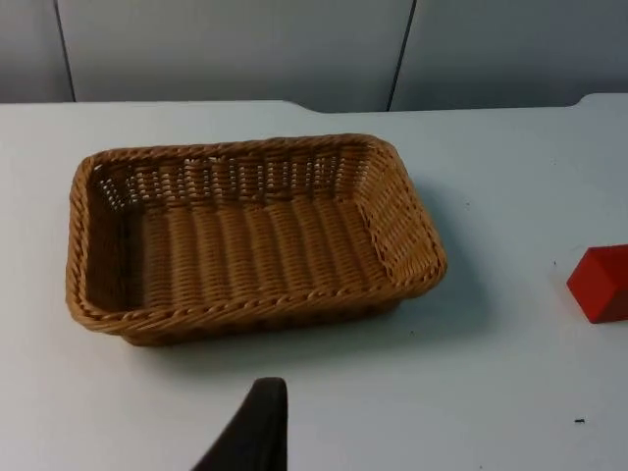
Judging by depth only, is pixel [33, 231] nearer to the viewer than pixel [541, 171]? (yes/no)
Yes.
Judging by depth only, is pixel [67, 376] nearer to the viewer than pixel [487, 236]? (yes/no)
Yes.
Judging by depth only, is the basket at [250, 250] nearer to the viewer than pixel [567, 427]? (yes/no)
No.
Judging by depth only, is pixel [225, 129] nearer to the viewer than pixel [300, 415]? (yes/no)
No.
